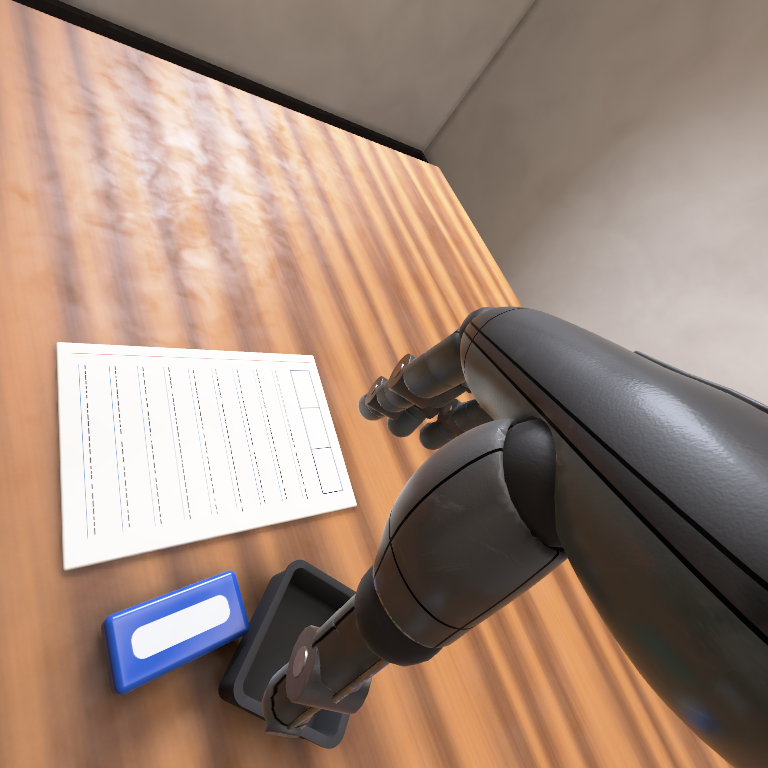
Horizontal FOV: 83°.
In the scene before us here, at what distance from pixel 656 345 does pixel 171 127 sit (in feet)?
6.968

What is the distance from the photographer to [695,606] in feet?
0.174

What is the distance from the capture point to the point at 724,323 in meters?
1.819

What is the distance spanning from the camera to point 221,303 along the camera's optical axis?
0.469 m

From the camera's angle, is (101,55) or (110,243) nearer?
(110,243)

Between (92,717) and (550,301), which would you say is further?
(550,301)

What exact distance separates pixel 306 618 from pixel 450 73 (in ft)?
9.535

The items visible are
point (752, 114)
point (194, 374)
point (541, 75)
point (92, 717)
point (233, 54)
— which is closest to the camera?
point (92, 717)

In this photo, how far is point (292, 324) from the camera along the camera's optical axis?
514mm

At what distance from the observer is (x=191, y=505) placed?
1.136 feet

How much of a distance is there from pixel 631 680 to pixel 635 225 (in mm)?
2051

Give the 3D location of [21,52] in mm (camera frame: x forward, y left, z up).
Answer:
(482, 406, 371)

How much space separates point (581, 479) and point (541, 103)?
280.4cm

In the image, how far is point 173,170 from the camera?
52.7cm

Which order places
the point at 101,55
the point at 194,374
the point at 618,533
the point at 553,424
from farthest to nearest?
the point at 101,55 → the point at 194,374 → the point at 553,424 → the point at 618,533

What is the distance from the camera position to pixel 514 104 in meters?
2.403

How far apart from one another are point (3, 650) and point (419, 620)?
0.971 feet

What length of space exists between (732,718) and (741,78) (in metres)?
2.494

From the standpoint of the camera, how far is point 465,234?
942mm

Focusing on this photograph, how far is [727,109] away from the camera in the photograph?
1.749 meters

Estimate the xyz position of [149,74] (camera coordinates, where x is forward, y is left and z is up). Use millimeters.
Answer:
(592, 322, 426)

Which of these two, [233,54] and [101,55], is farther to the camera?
[233,54]

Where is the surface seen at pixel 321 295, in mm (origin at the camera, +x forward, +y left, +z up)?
(569, 83, 117)
